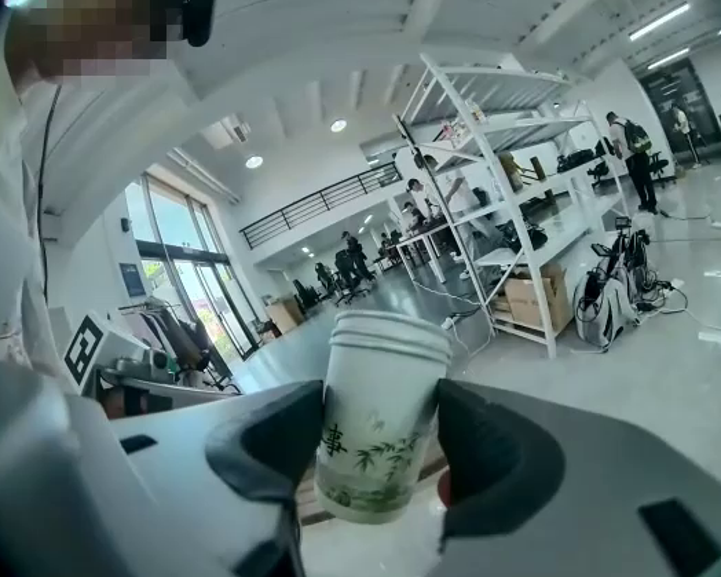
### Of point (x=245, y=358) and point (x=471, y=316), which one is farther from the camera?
point (x=245, y=358)

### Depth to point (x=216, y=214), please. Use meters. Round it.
5.3 m

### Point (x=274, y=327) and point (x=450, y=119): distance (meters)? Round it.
5.4 m

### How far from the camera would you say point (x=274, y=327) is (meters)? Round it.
5.1 m

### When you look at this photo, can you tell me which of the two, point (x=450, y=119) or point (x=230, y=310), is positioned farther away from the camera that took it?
point (x=230, y=310)

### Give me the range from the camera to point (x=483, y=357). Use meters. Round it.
1.4 m

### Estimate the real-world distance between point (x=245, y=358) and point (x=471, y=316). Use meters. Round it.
4.5 m

